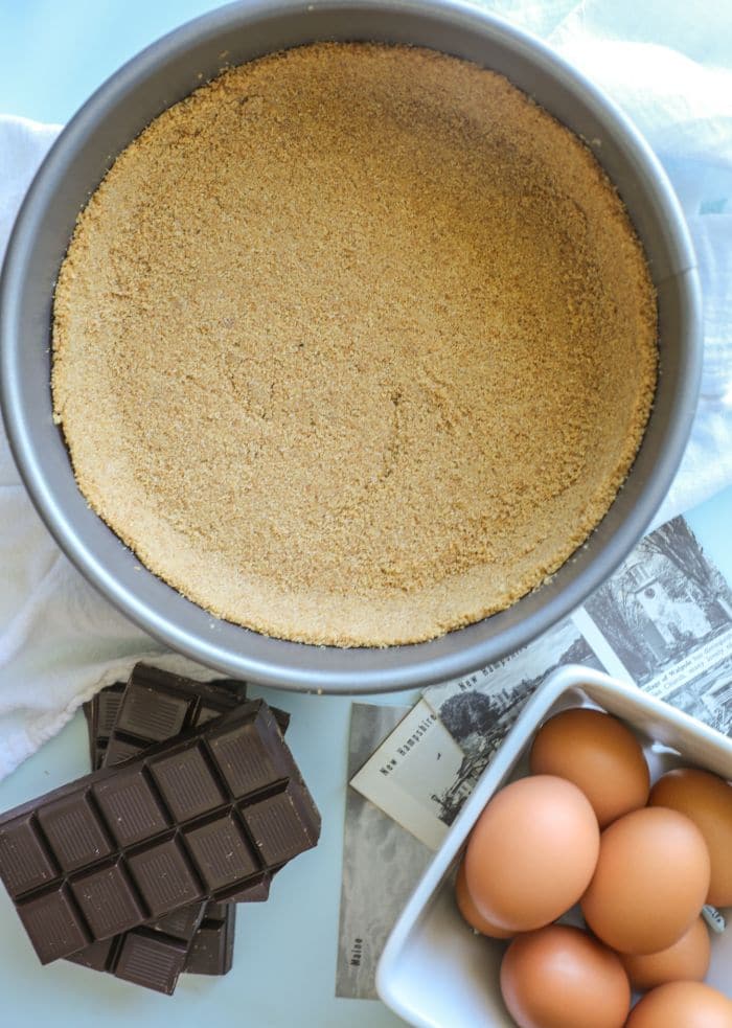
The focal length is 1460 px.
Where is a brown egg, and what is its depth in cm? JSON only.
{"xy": [532, 852], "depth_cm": 50.9}
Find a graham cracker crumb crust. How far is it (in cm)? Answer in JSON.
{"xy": [353, 344], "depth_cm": 54.4}
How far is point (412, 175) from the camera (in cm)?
54.5
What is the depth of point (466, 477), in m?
0.542
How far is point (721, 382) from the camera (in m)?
0.560
